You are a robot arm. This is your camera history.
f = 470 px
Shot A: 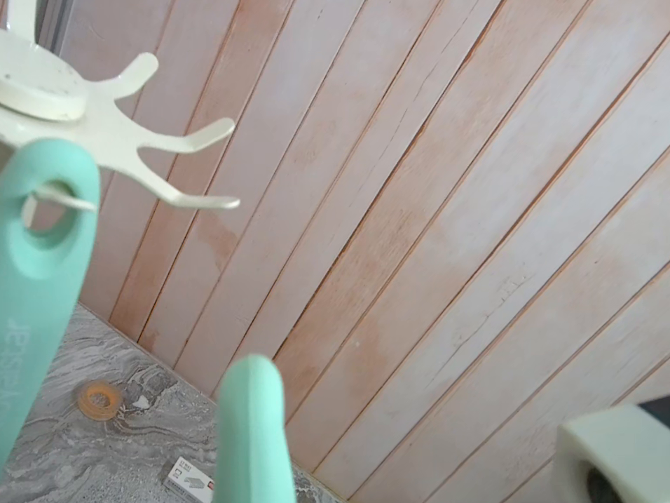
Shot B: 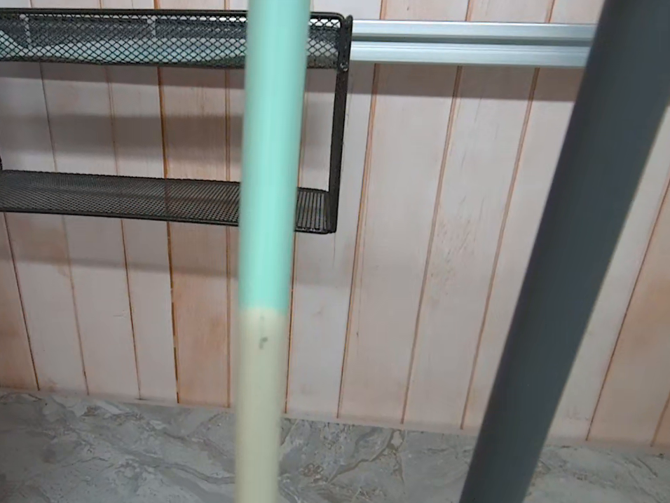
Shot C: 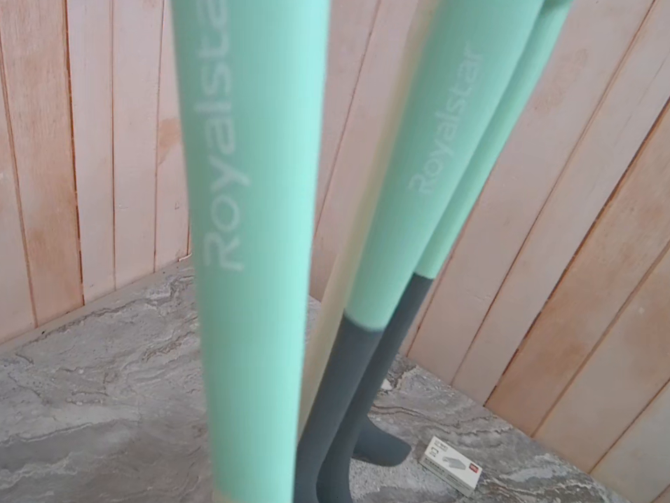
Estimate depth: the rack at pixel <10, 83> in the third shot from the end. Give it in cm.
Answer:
8.3 cm or so.
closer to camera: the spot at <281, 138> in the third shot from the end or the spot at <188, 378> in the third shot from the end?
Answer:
The spot at <281, 138> in the third shot from the end is closer to the camera.
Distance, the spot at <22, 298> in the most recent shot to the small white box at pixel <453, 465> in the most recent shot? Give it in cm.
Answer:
Close to 48.6 cm.
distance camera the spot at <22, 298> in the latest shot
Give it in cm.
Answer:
It's about 47.1 cm away.
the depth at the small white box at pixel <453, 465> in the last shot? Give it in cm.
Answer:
Approximately 48.9 cm.
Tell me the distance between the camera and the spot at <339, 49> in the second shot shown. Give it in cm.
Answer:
Roughly 29.8 cm.
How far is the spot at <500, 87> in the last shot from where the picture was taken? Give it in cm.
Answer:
11.6 cm or so.
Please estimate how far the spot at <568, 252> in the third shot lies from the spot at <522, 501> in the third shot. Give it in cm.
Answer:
That's roughly 25.7 cm.
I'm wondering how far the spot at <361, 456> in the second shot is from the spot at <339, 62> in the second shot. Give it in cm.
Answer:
I get 35.9 cm.
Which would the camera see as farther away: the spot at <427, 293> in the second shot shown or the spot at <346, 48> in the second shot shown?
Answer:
That's the spot at <427, 293> in the second shot shown.
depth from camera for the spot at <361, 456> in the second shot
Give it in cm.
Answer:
Roughly 48.6 cm.
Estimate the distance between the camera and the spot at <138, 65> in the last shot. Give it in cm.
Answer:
It's roughly 50.2 cm from the lens.
